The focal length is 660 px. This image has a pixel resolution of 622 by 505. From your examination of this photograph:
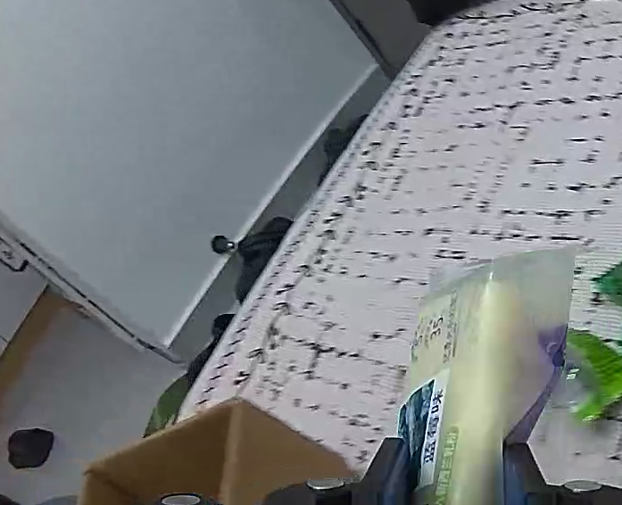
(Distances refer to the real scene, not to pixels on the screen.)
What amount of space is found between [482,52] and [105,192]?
104.6 centimetres

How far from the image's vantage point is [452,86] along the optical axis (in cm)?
55.1

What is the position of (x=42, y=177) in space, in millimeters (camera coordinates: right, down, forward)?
(-575, -162, 1330)

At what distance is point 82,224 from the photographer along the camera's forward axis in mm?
1390

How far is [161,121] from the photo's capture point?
4.798 ft

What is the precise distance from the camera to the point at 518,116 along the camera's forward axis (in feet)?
1.51

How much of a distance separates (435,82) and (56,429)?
169.5 cm

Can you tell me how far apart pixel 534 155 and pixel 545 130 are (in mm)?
23

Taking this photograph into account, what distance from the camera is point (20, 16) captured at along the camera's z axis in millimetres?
1258

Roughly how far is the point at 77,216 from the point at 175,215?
23.2cm

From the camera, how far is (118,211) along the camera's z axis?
4.695ft

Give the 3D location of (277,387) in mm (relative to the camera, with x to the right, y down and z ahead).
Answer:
(-25, 95, 468)

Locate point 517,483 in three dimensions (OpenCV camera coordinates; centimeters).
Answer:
(3.4, 3.9, 10.5)

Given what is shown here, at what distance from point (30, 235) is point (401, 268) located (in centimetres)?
110.4

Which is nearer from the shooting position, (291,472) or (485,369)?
(485,369)

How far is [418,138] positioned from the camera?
0.54 meters

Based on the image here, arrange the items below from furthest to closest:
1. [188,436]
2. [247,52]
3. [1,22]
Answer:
[247,52]
[1,22]
[188,436]

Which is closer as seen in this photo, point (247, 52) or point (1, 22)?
point (1, 22)

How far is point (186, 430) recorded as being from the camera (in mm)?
339

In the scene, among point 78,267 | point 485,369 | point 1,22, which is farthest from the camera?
point 78,267

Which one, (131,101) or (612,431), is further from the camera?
(131,101)

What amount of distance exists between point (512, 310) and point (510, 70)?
1.348ft

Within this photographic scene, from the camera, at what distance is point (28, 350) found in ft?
8.01
